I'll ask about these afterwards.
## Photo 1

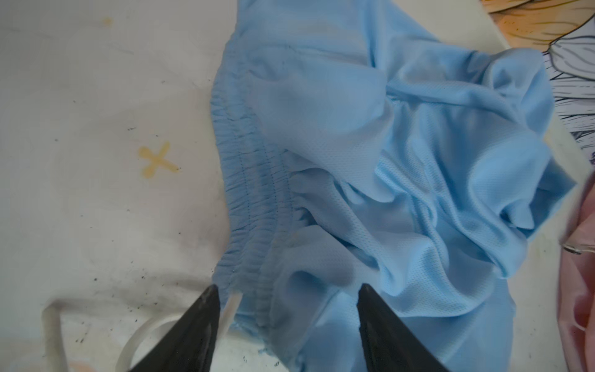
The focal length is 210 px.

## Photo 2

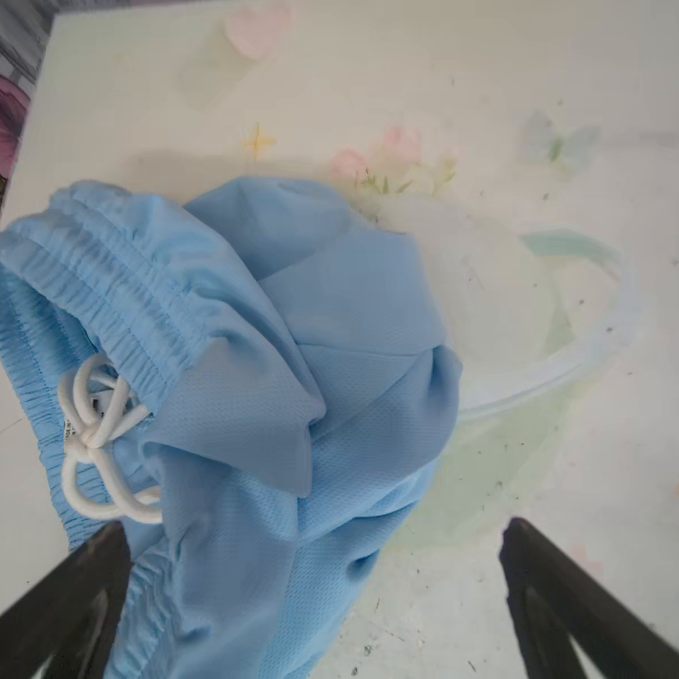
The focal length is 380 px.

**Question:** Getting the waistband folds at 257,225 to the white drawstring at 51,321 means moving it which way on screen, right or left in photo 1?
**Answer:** Left

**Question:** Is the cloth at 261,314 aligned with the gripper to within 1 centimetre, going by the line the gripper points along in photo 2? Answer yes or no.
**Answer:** No

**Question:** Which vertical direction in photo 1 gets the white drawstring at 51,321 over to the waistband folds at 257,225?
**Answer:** Up

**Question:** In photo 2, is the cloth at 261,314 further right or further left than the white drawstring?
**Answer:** Right

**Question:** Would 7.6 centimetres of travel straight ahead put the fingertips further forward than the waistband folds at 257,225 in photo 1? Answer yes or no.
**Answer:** Yes

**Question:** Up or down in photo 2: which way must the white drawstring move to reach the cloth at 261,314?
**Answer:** Up

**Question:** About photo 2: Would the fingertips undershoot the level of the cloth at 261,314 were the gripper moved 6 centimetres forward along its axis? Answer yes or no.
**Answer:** Yes

